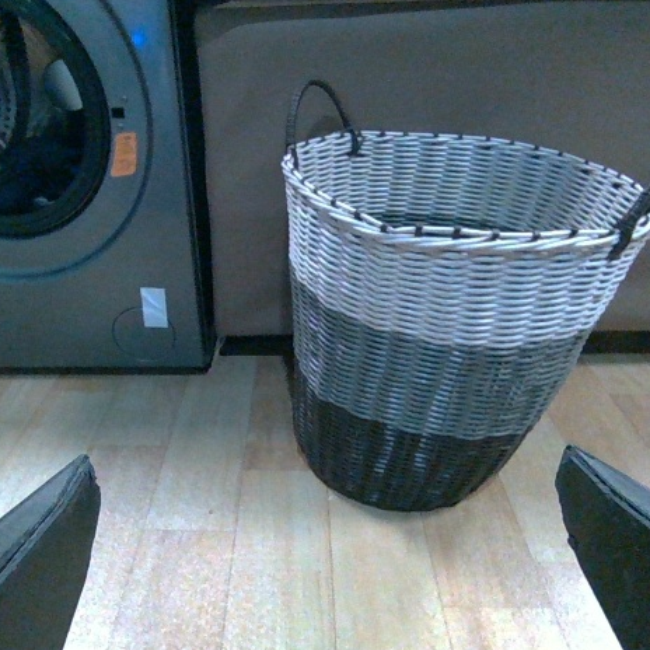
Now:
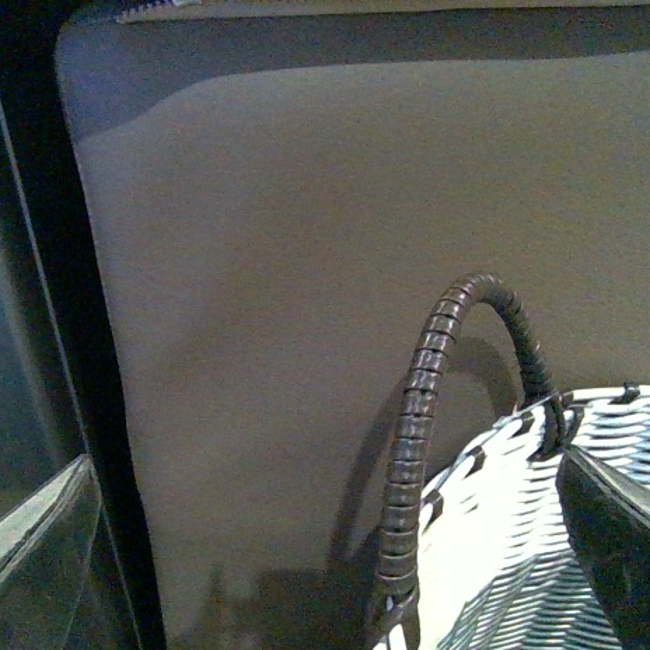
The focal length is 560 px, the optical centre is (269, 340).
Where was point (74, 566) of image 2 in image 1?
on the gripper
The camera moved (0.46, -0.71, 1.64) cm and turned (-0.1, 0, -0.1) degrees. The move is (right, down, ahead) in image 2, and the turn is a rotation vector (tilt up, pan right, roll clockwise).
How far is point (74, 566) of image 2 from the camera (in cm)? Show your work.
Same point in image 1: it moves with the camera, so can't triangulate
Estimated depth ~ 9.2 cm
